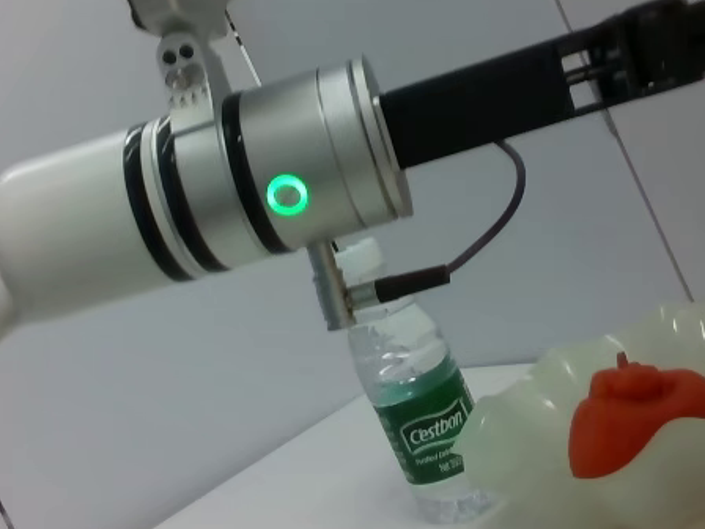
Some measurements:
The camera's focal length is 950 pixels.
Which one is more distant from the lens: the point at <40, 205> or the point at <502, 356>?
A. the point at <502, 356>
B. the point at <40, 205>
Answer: A
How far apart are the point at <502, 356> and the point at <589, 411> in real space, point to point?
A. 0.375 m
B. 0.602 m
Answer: A
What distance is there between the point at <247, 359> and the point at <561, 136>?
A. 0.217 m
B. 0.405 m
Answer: B
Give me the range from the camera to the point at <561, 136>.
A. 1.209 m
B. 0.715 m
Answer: B
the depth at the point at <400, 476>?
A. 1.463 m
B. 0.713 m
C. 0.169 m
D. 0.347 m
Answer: B
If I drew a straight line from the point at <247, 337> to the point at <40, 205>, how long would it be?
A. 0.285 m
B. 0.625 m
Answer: B
